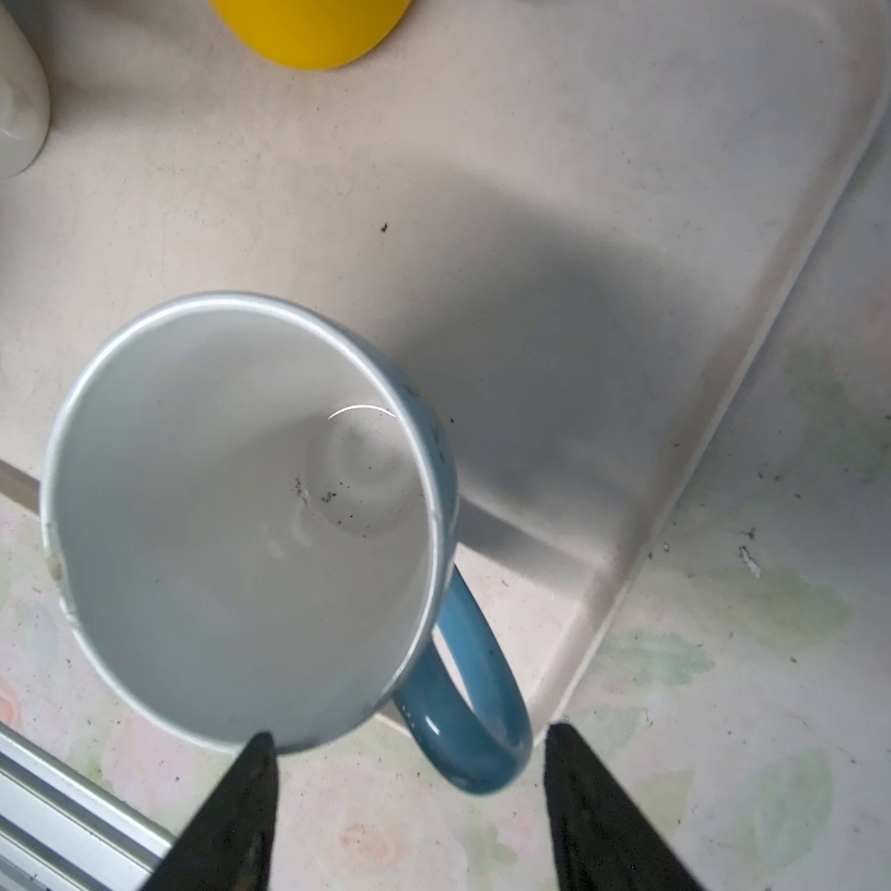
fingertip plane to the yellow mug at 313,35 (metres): 0.14
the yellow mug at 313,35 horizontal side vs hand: left
